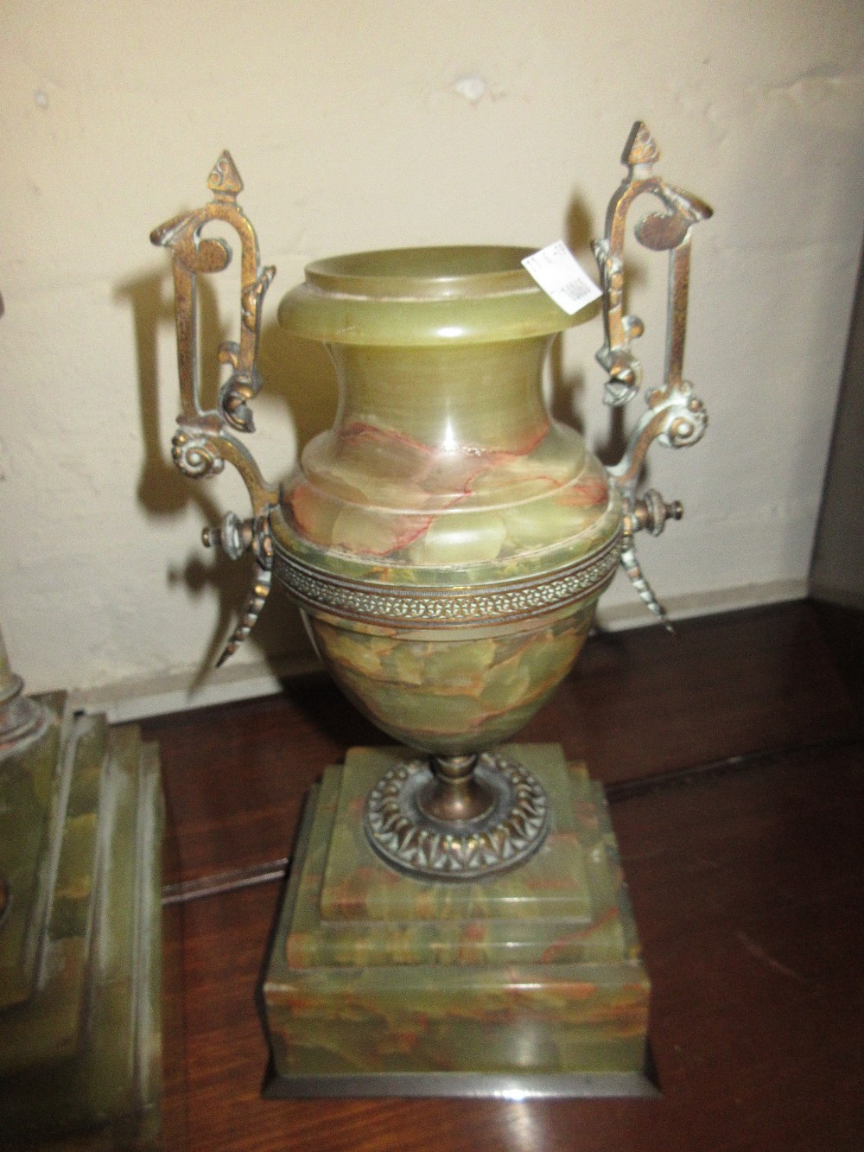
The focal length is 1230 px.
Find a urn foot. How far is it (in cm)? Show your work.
Position in the image: (458, 817)
Edges: (363, 822), (548, 810)
Size in the image = √((548 - 363)² + (822 - 810)²) = 185 px
Actual size ≈ 8.0 cm
Distance from the camera = focal length · actual size / size in the image = 1230 · 8.0 / 185 = 53.2 cm
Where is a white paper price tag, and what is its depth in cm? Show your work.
Position in the image: (562, 276)
Edges: (537, 252), (587, 303)
Size in the image = √((587 - 537)² + (303 - 252)²) = 71 px
Actual size ≈ 2.5 cm
Distance from the camera = focal length · actual size / size in the image = 1230 · 2.5 / 71 = 43.3 cm
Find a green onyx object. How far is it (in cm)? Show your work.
Position in the image: (448, 647)
Edges: (435, 246), (462, 1090)
Size in the image = √((462 - 435)² + (1090 - 246)²) = 844 px
Actual size ≈ 31.6 cm
Distance from the camera = focal length · actual size / size in the image = 1230 · 31.6 / 844 = 46.1 cm
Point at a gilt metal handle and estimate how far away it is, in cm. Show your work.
Position in the image: (237, 391)
Edges: (223, 152), (244, 639)
Size in the image = √((244 - 223)² + (639 - 152)²) = 487 px
Actual size ≈ 17.4 cm
Distance from the camera = focal length · actual size / size in the image = 1230 · 17.4 / 487 = 43.9 cm
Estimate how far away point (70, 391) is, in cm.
61.4
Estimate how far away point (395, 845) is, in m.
0.524
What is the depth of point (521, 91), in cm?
59.8
